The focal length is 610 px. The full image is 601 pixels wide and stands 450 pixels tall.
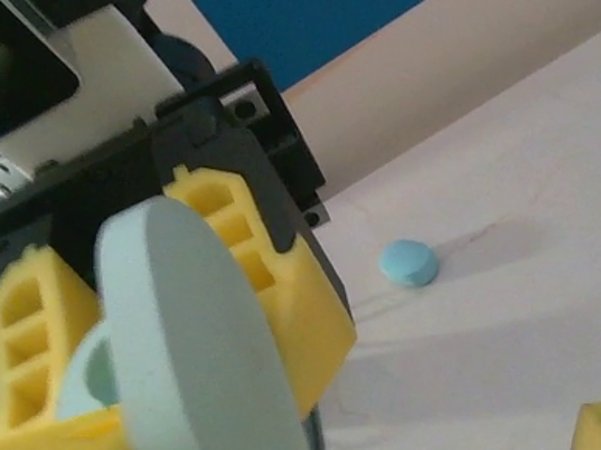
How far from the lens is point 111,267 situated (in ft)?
0.284

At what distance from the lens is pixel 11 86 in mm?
143

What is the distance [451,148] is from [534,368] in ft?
1.039

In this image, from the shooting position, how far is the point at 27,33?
135 mm

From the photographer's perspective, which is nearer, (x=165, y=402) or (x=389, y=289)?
(x=165, y=402)

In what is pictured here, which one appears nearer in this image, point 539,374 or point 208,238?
point 208,238

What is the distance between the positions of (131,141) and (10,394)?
69 millimetres

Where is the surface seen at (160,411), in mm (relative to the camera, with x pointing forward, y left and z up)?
(75, 16, -22)

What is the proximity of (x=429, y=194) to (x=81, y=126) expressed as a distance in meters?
0.524

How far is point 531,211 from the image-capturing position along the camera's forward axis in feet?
1.818

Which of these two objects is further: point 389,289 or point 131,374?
point 389,289

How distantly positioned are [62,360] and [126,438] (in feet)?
0.227

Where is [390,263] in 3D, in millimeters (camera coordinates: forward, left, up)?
(584, -88, -37)

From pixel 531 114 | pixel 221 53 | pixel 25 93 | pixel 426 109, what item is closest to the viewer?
pixel 25 93

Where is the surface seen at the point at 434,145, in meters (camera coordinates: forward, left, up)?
(0.718, -0.161, 0.096)

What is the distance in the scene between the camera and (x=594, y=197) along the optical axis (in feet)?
1.708

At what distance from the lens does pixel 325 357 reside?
0.439 ft

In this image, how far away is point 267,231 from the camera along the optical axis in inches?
5.37

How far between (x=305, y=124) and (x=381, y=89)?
4.17 inches

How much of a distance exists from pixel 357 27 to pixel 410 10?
0.066m

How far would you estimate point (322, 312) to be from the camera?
132 mm

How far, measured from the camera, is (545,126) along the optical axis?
0.623 m

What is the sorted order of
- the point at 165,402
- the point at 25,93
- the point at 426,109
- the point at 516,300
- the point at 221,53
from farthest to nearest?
the point at 426,109
the point at 221,53
the point at 516,300
the point at 25,93
the point at 165,402
